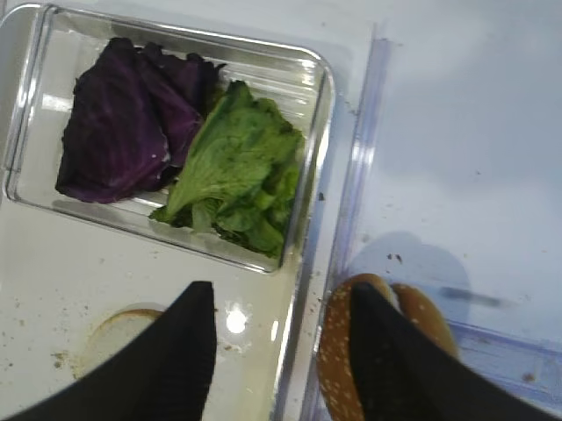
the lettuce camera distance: 0.277 meters.
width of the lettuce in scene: 0.074 meters.
